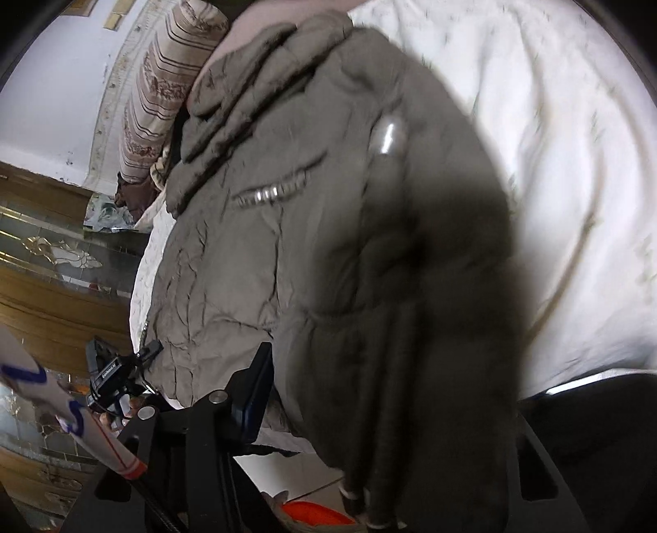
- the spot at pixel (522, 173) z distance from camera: 7.8 centimetres.
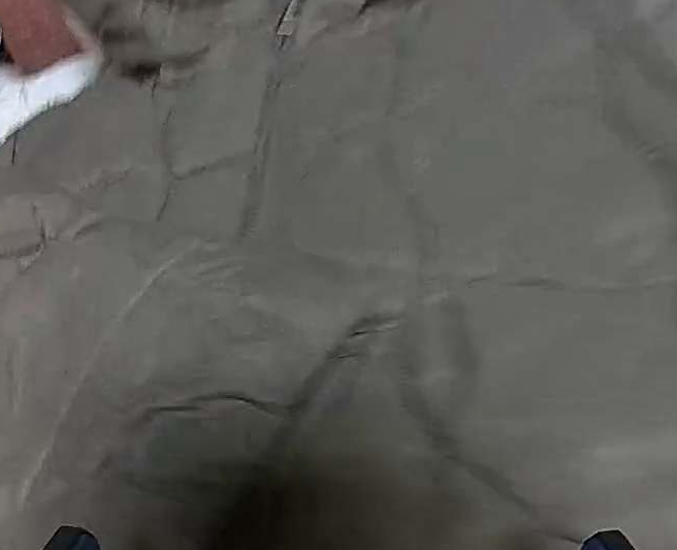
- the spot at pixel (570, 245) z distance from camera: 19.8 centimetres.
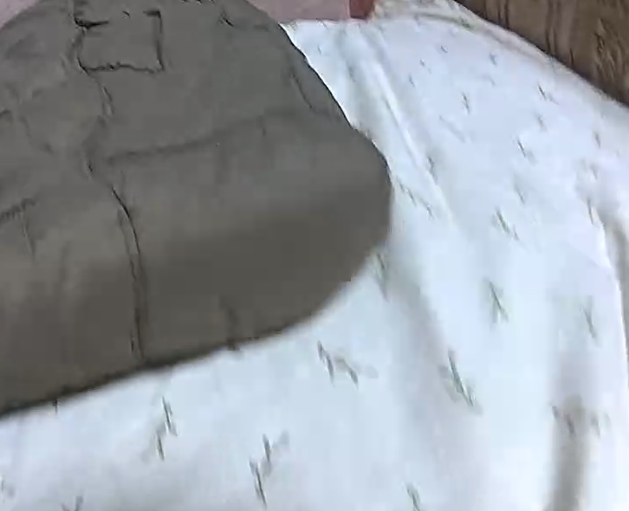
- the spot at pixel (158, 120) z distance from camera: 21.3 centimetres.
